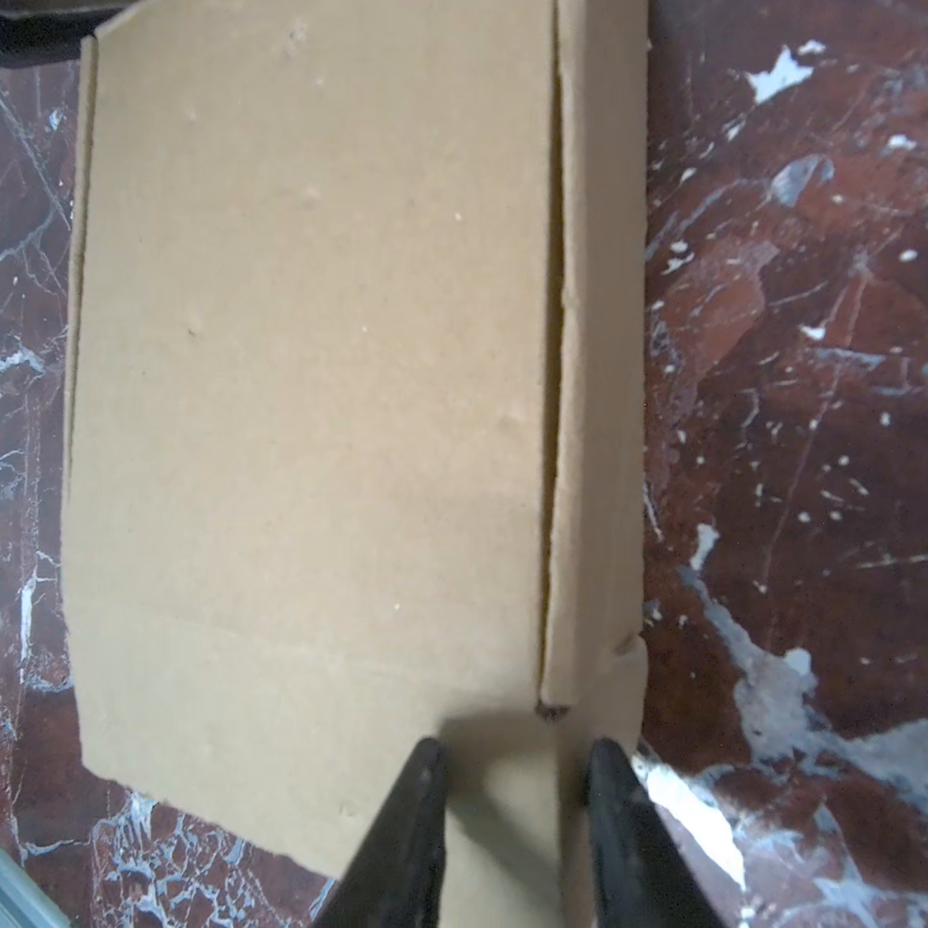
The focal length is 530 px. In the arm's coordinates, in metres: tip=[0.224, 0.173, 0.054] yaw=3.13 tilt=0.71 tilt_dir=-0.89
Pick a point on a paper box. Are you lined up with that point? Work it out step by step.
Paper box: pixel (312, 351)
Where the gripper would land if it went straight down: (502, 764)
Gap right in the picture ~ -0.040 m
Gap up in the picture ~ 0.072 m
Picture right, in the arm's axes = (cos(yaw), sin(yaw)) = (cos(3.13), sin(3.13)) = (-1.000, 0.012)
Picture up, in the arm's axes = (-sin(yaw), cos(yaw)) = (-0.012, -1.000)
Move = gap right * picture right + gap up * picture up = -0.040 * (-1.000, 0.012) + 0.072 * (-0.012, -1.000) = (0.039, -0.072) m
New position = tip + move = (0.224, 0.173) + (0.039, -0.072) = (0.263, 0.101) m
Distance to move = sqrt(0.039**2 + (-0.072)**2) = 0.082 m
Lined up (within 0.02 m)? 0.082 >= 0.02, so no
